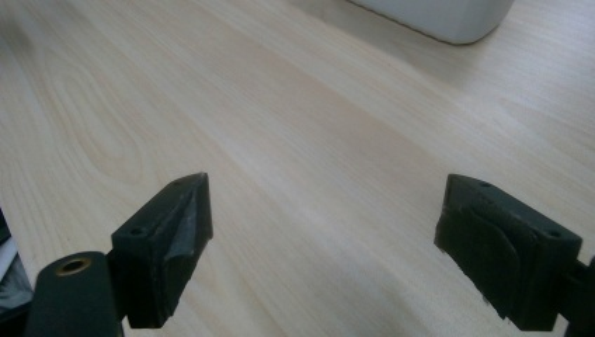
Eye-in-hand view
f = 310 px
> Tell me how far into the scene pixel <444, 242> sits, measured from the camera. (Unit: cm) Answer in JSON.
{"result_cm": 9.3}
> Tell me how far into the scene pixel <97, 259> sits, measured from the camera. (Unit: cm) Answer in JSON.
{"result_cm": 6.3}
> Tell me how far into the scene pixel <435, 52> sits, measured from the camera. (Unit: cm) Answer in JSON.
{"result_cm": 21.5}
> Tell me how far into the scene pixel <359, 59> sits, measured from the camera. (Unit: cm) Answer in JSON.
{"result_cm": 21.6}
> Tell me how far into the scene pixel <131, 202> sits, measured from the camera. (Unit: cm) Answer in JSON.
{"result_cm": 16.3}
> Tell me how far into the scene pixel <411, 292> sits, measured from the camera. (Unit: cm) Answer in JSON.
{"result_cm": 13.0}
